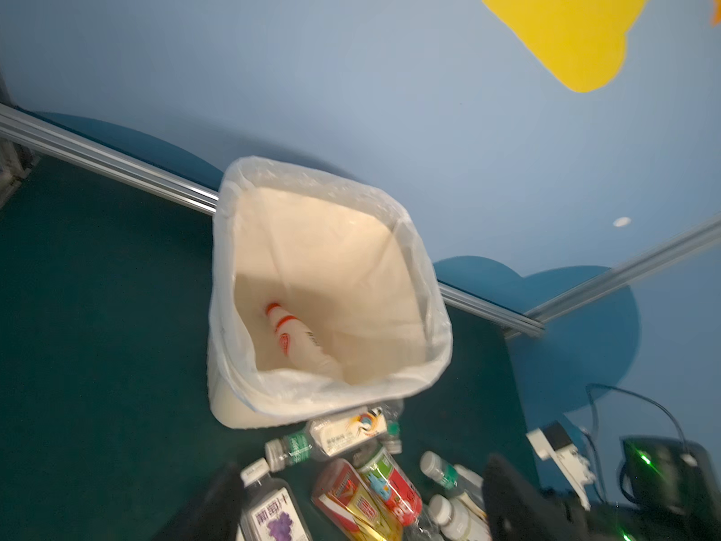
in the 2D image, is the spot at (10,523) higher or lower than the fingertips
lower
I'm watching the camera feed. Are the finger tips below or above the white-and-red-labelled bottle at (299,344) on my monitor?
below
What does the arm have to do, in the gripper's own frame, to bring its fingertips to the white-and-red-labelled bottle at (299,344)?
left: 0.094 m / down: 0.192 m / forward: 0.305 m
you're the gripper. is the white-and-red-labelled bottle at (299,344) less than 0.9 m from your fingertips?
yes
